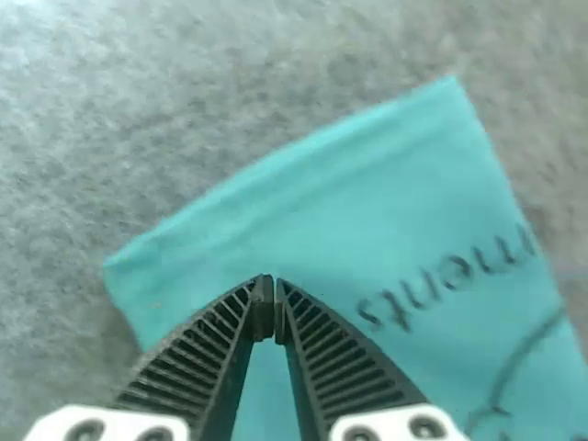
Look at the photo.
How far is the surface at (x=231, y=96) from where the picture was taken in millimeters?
About 168 millimetres
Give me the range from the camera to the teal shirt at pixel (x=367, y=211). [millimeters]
About 157 millimetres
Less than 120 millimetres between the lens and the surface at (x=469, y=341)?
No
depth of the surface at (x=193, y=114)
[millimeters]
About 167 millimetres
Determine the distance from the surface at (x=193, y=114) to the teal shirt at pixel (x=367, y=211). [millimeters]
About 80 millimetres
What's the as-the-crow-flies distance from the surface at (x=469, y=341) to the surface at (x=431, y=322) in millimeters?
About 17 millimetres
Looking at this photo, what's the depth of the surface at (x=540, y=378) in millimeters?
About 163 millimetres
